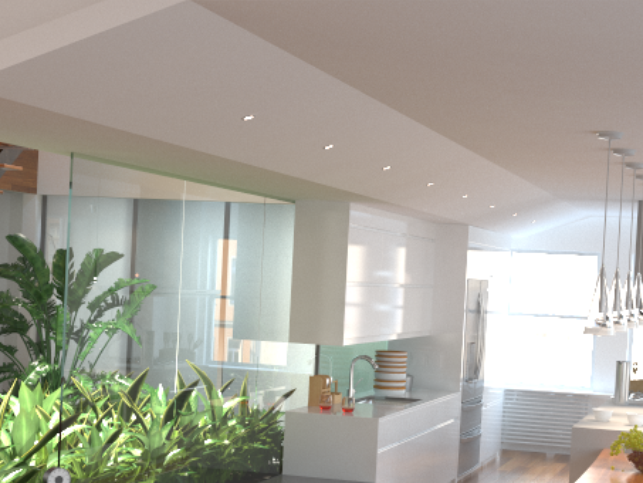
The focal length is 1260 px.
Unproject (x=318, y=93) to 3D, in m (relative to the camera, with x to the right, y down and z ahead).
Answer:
(-0.01, -0.59, 5.13)

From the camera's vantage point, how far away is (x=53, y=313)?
30.3 feet

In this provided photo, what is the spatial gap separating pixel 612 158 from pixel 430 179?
1230 millimetres

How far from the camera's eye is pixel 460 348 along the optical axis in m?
10.9

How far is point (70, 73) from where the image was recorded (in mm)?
4096

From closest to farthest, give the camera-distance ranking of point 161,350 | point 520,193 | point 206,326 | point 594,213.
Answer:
point 161,350
point 206,326
point 520,193
point 594,213

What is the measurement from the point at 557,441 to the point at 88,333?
7.90 metres

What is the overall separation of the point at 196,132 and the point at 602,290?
2.14 meters

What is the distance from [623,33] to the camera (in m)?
3.74

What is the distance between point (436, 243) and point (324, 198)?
110 inches

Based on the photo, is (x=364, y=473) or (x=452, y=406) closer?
(x=364, y=473)

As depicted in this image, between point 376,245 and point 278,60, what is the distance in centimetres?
479

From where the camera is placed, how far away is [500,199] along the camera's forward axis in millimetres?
9755

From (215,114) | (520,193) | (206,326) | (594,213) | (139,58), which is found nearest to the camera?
(139,58)

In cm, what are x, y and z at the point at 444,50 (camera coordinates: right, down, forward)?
(41, -64, 423)

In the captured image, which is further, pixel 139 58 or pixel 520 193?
pixel 520 193

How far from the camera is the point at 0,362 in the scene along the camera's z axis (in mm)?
9856

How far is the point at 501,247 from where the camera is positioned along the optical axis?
12349 mm

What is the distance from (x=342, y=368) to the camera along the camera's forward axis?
9917 mm

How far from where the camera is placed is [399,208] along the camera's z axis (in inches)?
355

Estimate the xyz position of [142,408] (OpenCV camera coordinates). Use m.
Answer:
(-0.94, 0.88, 6.72)

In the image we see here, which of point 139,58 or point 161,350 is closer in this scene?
point 139,58

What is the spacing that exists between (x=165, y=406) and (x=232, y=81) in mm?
2803
